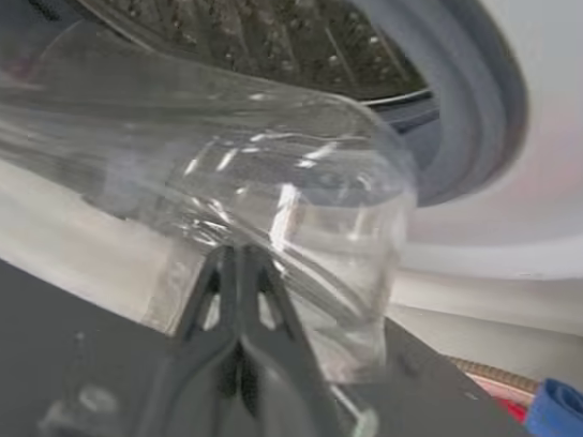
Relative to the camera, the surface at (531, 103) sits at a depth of 20 cm.
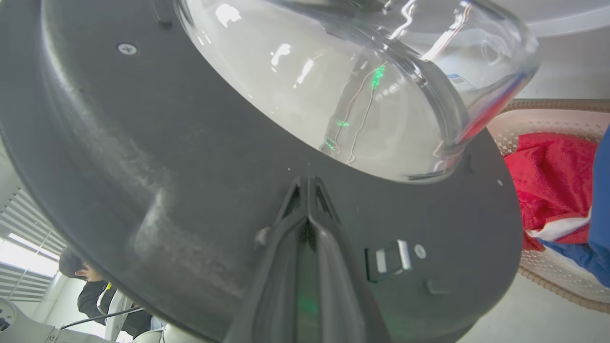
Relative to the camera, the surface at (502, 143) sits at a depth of 43 cm.
